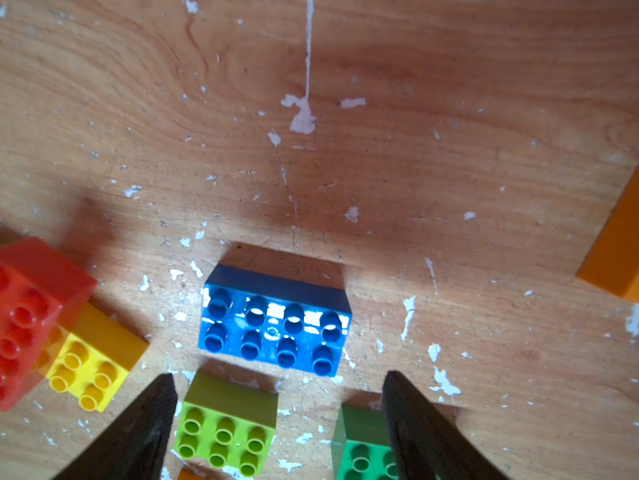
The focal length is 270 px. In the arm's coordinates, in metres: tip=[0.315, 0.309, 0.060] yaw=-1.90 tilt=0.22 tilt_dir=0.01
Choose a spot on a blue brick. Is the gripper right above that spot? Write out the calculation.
Blue brick: pixel (275, 328)
Spot straight below the gripper: (287, 346)
Offset right in the picture ≈ -0.005 m
Offset up in the picture ≈ 0.007 m
Picture right, in the arm's axes = (cos(yaw), sin(yaw)) = (cos(-1.90), sin(-1.90)) = (-0.323, -0.946)
Picture up, in the arm's axes = (-sin(yaw), cos(yaw)) = (0.946, -0.323)
Move = offset right × picture right + offset up × picture up = -0.005 × (-0.323, -0.946) + 0.007 × (0.946, -0.323) = (0.008, 0.002) m
Target = tip + move = (0.315, 0.309) + (0.008, 0.002) = (0.323, 0.311) m
Distance to move = √(0.008² + 0.002²) = 0.008 m
Lined up (within 0.02 m)? 0.008 < 0.02, so yes
